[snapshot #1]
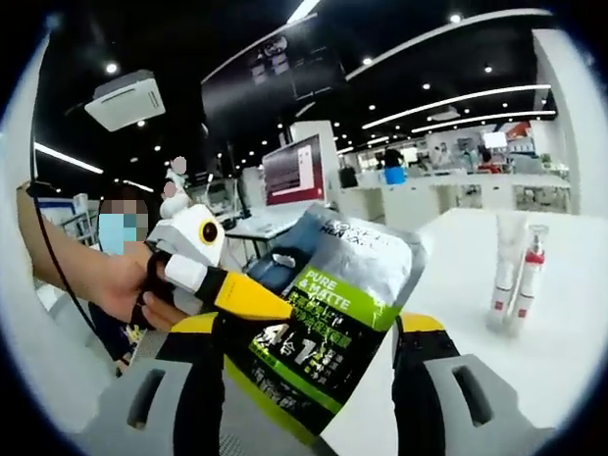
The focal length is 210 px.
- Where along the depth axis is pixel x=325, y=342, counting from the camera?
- About 0.108 m.
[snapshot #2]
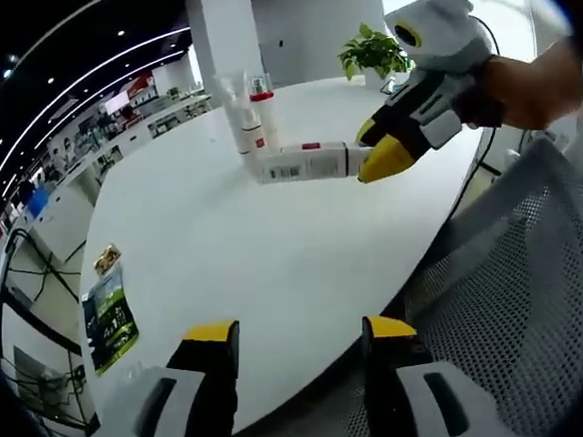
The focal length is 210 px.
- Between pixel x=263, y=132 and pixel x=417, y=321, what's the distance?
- About 0.342 m.
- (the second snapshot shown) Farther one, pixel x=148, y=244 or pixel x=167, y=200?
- Pixel x=167, y=200.
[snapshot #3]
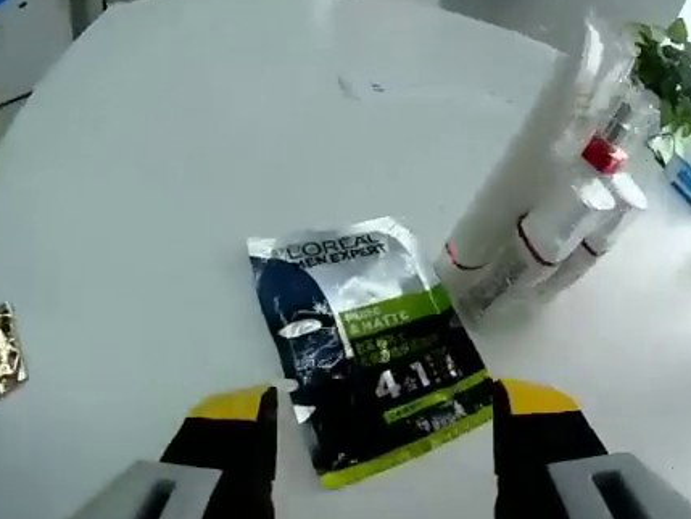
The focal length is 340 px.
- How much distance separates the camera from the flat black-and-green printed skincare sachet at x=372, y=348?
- About 0.190 m.
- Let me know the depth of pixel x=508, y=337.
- About 0.208 m.
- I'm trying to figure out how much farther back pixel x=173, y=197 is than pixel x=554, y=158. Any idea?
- About 0.097 m.
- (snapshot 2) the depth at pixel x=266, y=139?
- About 0.377 m.
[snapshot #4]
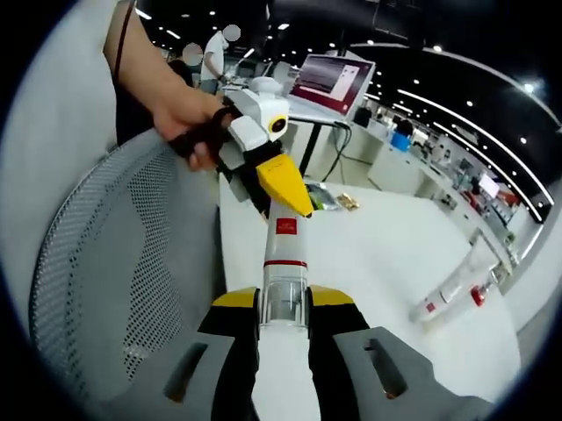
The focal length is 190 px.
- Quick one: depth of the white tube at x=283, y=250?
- About 0.111 m.
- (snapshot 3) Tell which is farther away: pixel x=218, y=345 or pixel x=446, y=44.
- Pixel x=446, y=44.
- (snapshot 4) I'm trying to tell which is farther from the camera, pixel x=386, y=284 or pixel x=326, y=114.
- Pixel x=326, y=114.
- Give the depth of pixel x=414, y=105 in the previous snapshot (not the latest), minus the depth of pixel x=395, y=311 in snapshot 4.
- 0.110 m.
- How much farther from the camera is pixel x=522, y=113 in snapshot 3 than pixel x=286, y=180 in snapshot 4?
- 0.289 m.
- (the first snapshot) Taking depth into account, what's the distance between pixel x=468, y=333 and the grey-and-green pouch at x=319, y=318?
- About 0.307 m.
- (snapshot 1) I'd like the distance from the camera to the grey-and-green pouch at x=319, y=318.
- About 0.119 m.
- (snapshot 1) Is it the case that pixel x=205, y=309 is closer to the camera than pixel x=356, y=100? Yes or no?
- Yes.
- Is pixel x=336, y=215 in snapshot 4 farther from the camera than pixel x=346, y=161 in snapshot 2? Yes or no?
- Yes.
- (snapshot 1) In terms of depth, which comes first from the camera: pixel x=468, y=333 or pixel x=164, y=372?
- Pixel x=164, y=372.
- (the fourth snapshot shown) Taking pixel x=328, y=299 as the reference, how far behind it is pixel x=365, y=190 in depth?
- About 0.530 m.
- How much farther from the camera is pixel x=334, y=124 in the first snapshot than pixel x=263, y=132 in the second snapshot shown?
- 4.662 m.
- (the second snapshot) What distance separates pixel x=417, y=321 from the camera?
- About 0.139 m.
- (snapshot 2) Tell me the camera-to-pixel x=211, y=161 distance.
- About 0.439 m.
